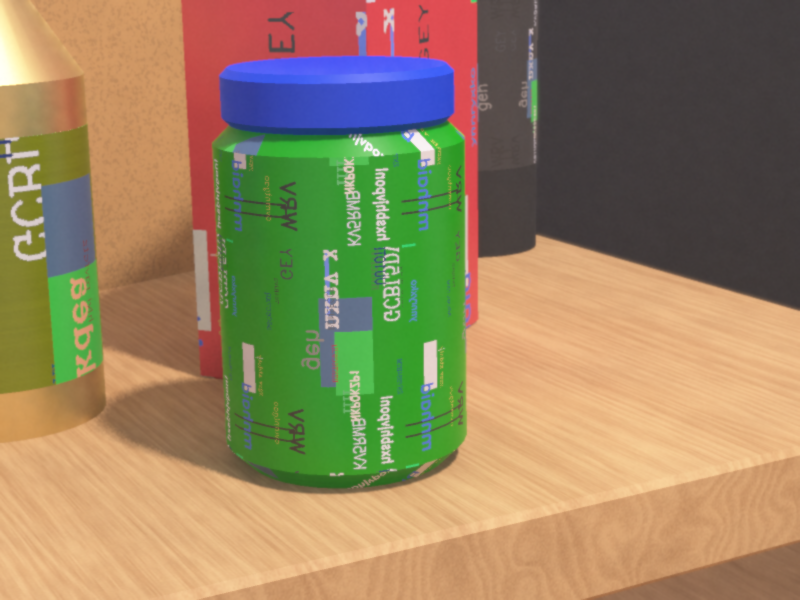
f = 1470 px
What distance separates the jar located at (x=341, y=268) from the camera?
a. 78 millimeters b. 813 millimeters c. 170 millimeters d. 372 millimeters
d.
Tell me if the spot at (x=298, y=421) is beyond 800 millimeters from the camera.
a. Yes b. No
b.
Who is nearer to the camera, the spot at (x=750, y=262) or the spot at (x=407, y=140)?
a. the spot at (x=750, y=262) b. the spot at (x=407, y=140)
b.
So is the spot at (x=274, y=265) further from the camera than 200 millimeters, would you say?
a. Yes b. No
a.
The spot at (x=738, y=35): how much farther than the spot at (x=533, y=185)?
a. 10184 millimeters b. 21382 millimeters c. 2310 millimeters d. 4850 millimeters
c.
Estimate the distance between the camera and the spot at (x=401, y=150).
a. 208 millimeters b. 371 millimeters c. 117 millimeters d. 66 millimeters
b.
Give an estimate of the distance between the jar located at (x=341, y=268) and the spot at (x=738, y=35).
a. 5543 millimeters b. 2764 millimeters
b.
